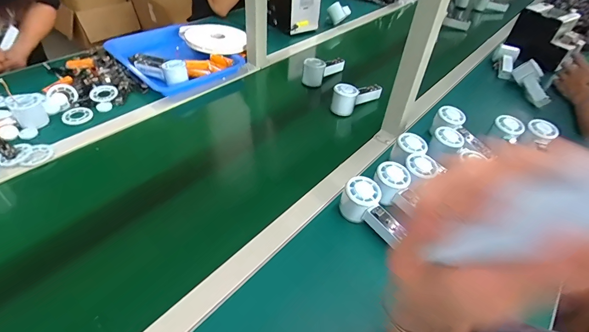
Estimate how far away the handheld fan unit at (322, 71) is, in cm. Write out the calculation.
Edge pixels: (302, 68), (344, 68)
Actual size ≈ 11.4 cm
Apparent size = 344 - 302 = 42 px
Focal length ≈ 330 px
Depth = focal length × actual size / apparent size = 330 × 11.4 / 42 = 89.6 cm
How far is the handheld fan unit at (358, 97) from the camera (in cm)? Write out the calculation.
Edge pixels: (332, 94), (380, 96)
Actual size ≈ 12.0 cm
Apparent size = √((380 - 332)² + (96 - 94)²) = 48 px
Depth = focal length × actual size / apparent size = 330 × 12.0 / 48 = 82.5 cm
